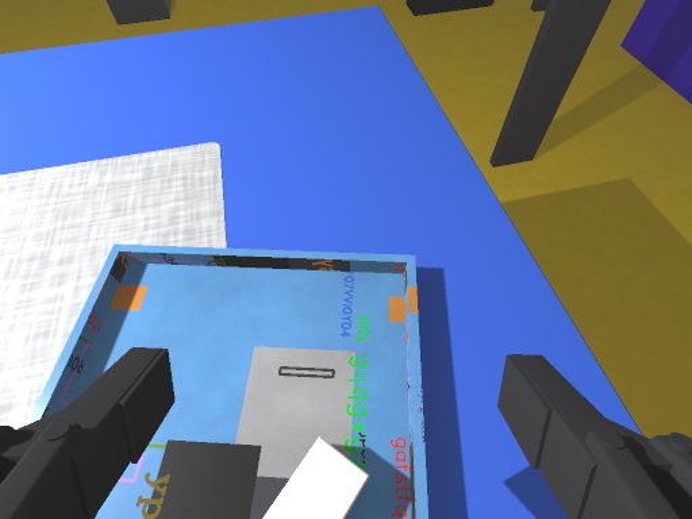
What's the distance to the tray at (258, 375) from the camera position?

roughly 235 millimetres

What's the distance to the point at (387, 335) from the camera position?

roughly 248 millimetres

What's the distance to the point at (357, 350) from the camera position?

roughly 243 millimetres

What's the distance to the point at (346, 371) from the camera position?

roughly 236 millimetres

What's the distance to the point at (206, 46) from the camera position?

roughly 458 millimetres

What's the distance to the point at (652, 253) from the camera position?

roughly 1292 millimetres

